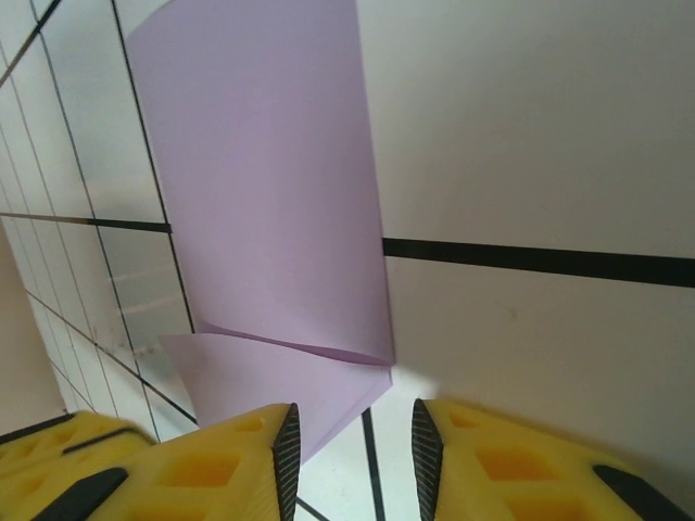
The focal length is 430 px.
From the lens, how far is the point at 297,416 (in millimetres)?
97

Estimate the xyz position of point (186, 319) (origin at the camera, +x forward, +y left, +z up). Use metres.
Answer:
(0.185, 0.070, -0.024)

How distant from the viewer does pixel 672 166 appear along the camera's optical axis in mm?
54

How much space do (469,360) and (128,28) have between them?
0.510 feet

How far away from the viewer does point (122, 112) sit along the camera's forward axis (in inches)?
6.72

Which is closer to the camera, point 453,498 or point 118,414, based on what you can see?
point 453,498

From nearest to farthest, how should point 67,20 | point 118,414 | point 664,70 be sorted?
point 664,70, point 67,20, point 118,414

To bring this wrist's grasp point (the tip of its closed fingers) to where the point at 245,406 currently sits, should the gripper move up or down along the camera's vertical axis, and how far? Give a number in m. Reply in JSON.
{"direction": "down", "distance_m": 0.020}

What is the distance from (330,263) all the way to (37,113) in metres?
0.26

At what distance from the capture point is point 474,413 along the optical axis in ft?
0.26

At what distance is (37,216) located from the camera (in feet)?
1.17

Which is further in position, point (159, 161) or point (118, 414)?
point (118, 414)

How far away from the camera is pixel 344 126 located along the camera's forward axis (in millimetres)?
91

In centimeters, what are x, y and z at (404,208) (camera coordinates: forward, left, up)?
(8.6, -1.2, 1.1)

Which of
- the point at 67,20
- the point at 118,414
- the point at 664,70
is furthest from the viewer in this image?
the point at 118,414

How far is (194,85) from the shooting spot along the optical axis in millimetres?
128

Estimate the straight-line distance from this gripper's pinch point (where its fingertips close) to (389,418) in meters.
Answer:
0.02

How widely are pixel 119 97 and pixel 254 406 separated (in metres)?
0.13

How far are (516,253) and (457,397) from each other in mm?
35

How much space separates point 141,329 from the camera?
23.6 cm

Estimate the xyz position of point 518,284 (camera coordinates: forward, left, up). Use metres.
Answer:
(0.074, -0.029, -0.003)

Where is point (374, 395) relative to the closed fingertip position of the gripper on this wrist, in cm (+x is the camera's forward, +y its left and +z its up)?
(1.7, -0.5, 0.1)

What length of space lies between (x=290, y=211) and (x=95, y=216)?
179 millimetres

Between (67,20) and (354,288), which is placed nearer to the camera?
(354,288)

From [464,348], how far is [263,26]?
8.6cm

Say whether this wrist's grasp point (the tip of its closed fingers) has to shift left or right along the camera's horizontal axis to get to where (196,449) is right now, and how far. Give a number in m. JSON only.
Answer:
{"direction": "left", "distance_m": 0.027}

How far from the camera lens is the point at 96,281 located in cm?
27.8
